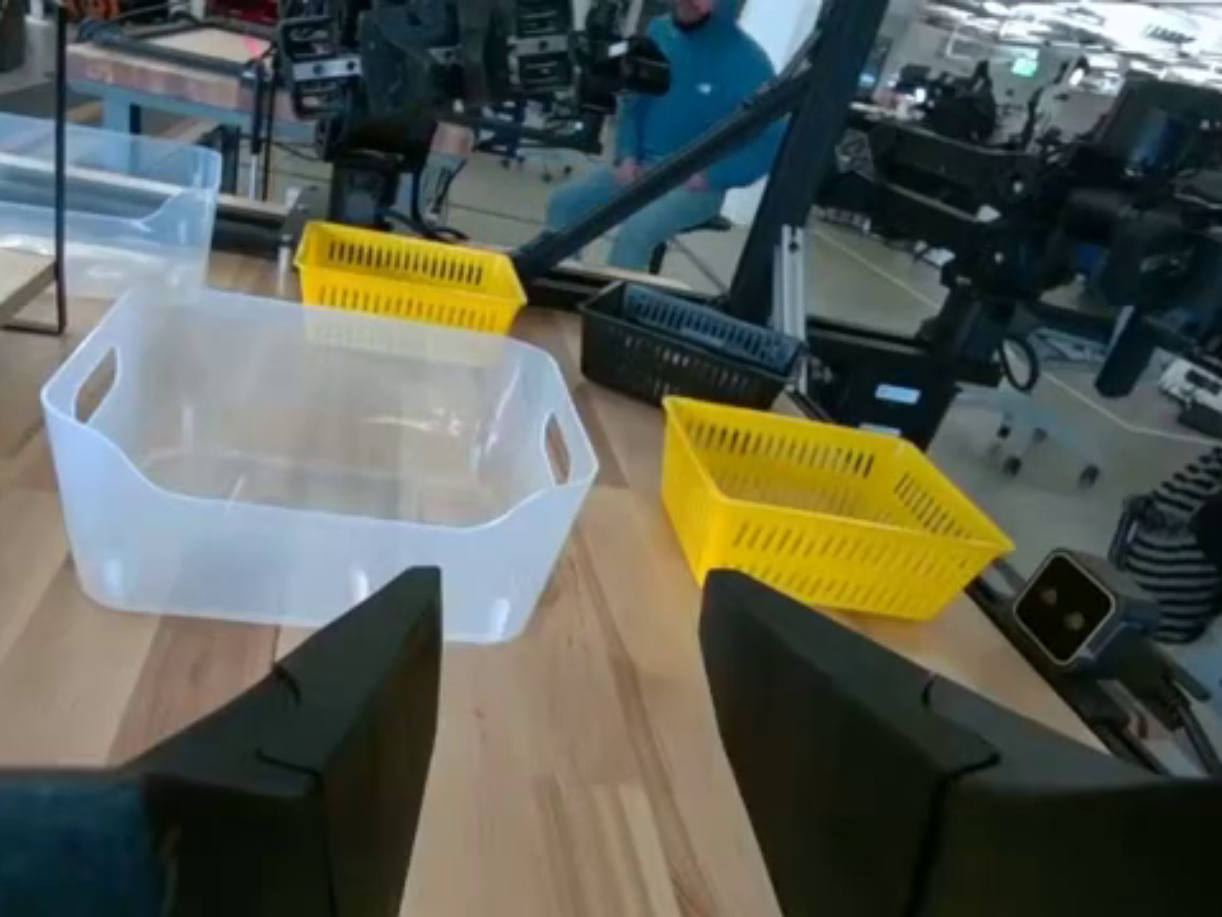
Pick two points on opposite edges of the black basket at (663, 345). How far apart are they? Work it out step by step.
Real span ≈ 14.5 cm
Edges: (584, 323), (782, 389)
Span in the image = √((782 - 584)² + (389 - 323)²) = 209 px
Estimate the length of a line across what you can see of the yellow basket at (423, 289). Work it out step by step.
Real span ≈ 16.3 cm
Edges: (296, 259), (524, 297)
Span in the image = √((524 - 296)² + (297 - 259)²) = 231 px
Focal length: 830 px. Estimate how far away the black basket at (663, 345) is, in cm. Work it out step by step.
Depth = focal length · real span / span in the image = 830 · 14.5 / 209 = 57.6 cm
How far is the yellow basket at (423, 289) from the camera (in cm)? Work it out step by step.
Depth = focal length · real span / span in the image = 830 · 16.3 / 231 = 58.6 cm
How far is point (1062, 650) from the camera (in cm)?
39.6
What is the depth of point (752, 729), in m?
0.09
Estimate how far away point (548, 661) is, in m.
0.34
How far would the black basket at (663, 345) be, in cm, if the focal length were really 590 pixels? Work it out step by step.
Depth = focal length · real span / span in the image = 590 · 14.5 / 209 = 40.9 cm
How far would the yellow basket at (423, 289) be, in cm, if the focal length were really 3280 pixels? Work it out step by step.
Depth = focal length · real span / span in the image = 3280 · 16.3 / 231 = 231.4 cm
